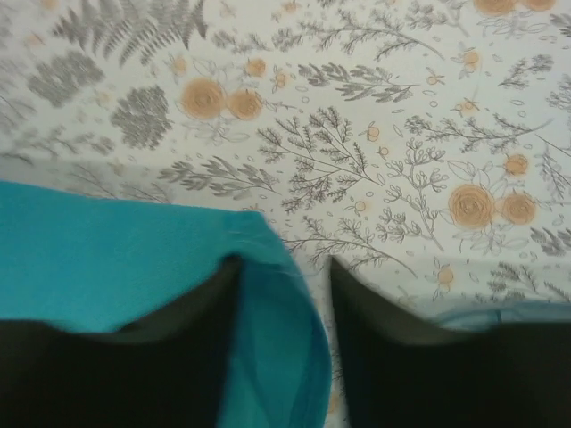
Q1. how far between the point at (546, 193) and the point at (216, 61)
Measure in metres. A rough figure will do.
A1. 0.32 metres

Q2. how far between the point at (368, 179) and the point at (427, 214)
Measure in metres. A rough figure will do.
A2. 0.06 metres

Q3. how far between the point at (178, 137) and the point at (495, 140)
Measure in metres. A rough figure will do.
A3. 0.29 metres

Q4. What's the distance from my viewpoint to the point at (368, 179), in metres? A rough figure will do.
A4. 0.31 metres

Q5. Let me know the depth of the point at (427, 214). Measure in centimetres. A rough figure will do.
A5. 31 centimetres

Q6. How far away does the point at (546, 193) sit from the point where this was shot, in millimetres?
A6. 303 millimetres

